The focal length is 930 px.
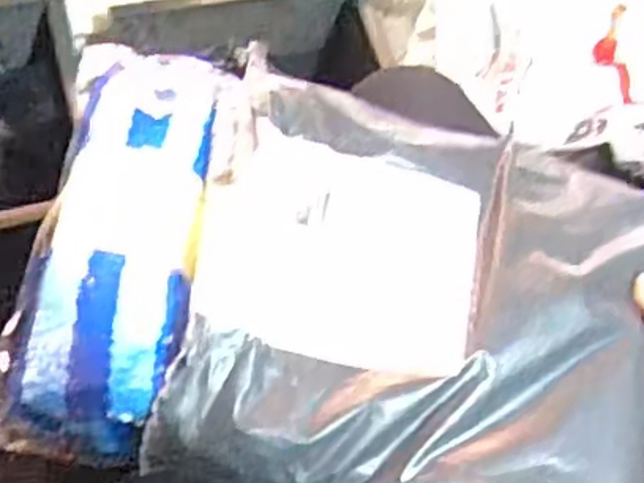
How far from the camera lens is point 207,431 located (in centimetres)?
39.3

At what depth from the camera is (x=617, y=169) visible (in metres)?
1.125

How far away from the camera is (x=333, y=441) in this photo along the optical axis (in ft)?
1.316

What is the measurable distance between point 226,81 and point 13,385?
0.183 metres

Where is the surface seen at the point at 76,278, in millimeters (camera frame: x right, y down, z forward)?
(-109, 17, 407)

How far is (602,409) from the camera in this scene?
42.0 centimetres

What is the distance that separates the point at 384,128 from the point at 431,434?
148 millimetres

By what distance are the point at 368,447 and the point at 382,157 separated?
142 mm

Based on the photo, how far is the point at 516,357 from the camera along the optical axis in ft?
1.371

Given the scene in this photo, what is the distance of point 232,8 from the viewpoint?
34.54 inches

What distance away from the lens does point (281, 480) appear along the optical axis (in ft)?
1.297

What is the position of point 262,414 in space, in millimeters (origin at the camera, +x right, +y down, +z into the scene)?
(-26, 75, 399)

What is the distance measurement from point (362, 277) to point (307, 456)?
90mm

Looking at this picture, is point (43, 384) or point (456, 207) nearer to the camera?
point (43, 384)

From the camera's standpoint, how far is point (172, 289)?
415 millimetres

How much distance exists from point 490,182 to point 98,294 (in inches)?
7.85

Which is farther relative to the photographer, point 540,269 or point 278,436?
point 540,269

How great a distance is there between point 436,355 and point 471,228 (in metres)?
0.072

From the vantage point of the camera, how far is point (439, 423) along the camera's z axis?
0.407 metres

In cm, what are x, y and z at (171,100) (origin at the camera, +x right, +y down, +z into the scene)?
(-7.2, -6.7, 44.7)
